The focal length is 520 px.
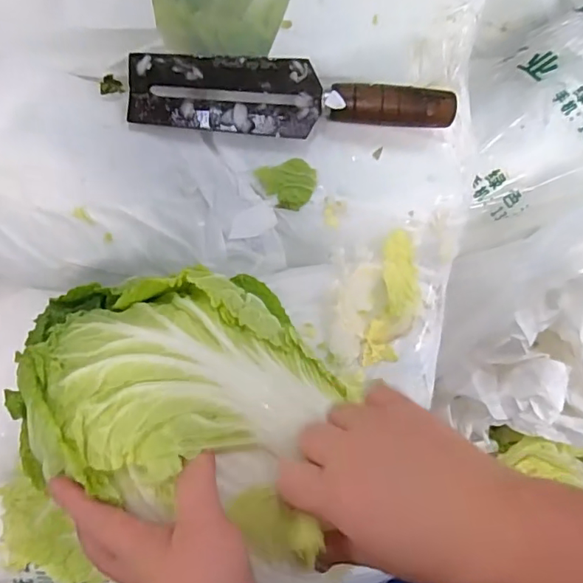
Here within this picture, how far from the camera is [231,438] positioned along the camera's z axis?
0.298 m

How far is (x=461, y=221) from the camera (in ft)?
1.513

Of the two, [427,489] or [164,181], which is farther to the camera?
[164,181]

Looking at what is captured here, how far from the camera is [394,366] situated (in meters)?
0.472

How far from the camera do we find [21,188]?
15.37 inches

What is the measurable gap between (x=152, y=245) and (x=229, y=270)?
6.6cm

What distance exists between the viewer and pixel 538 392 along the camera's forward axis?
543 mm

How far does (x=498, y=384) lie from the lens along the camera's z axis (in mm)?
590

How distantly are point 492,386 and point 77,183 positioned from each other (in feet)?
1.561

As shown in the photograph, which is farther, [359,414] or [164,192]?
[164,192]

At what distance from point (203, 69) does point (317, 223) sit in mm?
149

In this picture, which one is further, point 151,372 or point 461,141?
point 461,141

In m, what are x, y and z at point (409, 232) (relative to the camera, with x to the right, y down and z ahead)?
(0.100, -0.050, 0.440)

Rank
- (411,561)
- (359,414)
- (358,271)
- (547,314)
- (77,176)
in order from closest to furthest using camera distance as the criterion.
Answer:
(411,561) < (359,414) < (77,176) < (358,271) < (547,314)

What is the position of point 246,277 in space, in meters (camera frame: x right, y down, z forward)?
(-0.037, -0.011, 0.428)

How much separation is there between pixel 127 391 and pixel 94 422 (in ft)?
0.080

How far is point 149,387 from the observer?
0.298 meters

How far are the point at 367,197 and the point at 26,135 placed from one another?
0.868ft

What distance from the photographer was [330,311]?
1.445ft

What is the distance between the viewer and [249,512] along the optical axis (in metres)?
0.295

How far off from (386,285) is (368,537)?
0.757 ft

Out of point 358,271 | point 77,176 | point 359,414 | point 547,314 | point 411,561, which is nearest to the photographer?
point 411,561

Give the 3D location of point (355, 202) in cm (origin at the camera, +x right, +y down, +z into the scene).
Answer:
(5.3, -7.3, 43.0)
